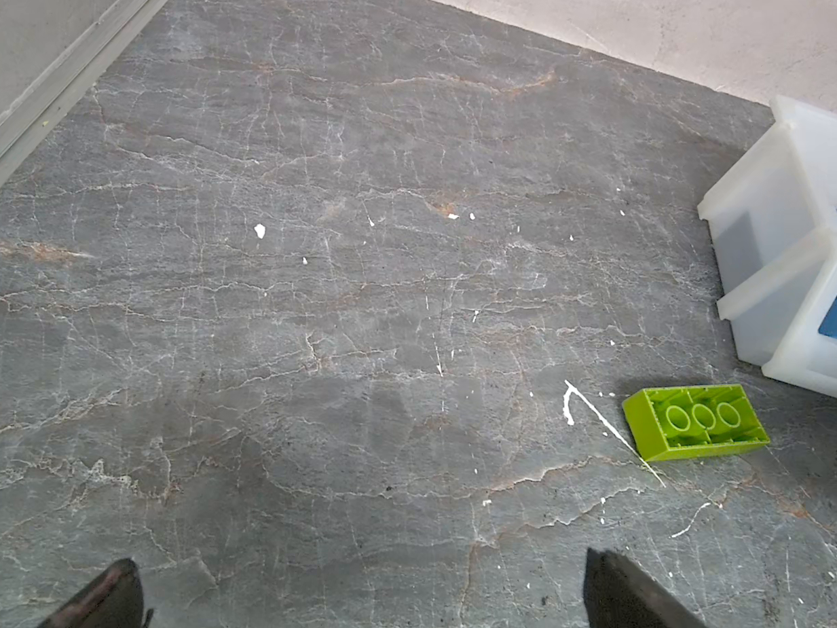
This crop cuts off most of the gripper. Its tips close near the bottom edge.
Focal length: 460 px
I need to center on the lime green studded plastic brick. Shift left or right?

right

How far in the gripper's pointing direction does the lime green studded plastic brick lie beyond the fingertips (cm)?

13.1 cm

